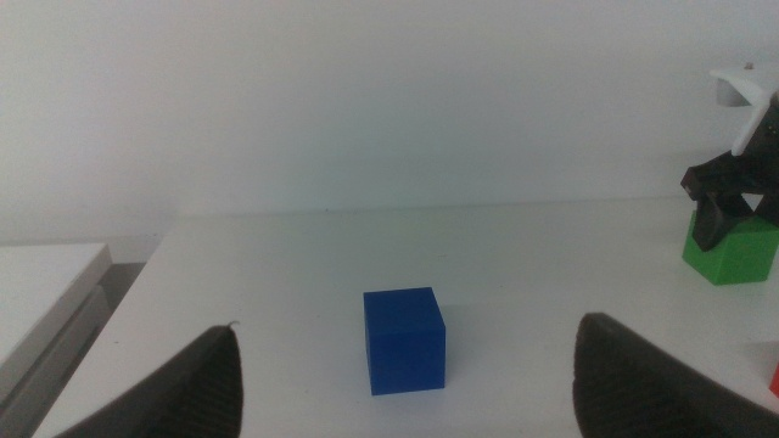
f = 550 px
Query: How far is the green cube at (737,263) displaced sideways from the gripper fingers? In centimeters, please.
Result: 28.6 to the right
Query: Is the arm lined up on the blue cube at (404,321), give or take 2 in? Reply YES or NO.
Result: NO
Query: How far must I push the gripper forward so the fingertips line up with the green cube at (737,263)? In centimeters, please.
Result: 31.1
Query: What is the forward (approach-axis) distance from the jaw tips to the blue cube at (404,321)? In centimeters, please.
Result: 20.9
